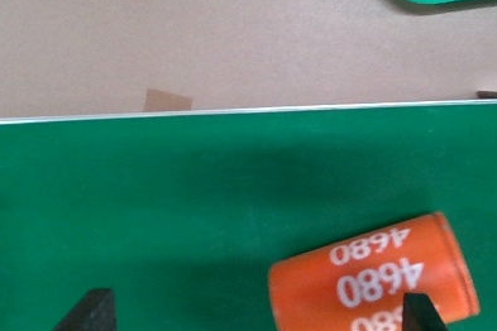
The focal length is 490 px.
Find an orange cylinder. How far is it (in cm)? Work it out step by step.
Location: (335, 294)
Edges: (274, 317), (464, 260)
Span in the image = √((464 - 274)² + (317 - 260)²) = 198 px
Physical span ≈ 8.3 cm
Depth = focal length · physical span / span in the image = 490 · 8.3 / 198 = 20.5 cm
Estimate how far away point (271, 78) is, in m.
0.298
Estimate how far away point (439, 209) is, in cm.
22.9
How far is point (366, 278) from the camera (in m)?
0.204
